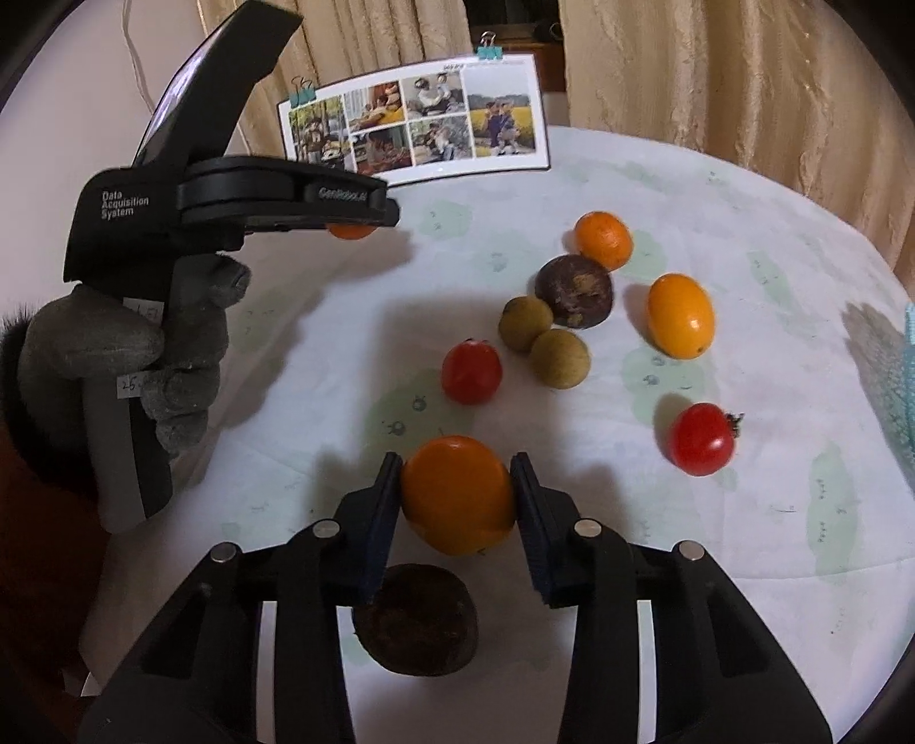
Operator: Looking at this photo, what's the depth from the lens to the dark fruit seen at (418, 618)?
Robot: 8 cm
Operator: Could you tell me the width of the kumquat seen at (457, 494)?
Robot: 4 cm
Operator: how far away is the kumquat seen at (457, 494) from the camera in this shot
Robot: 10 cm
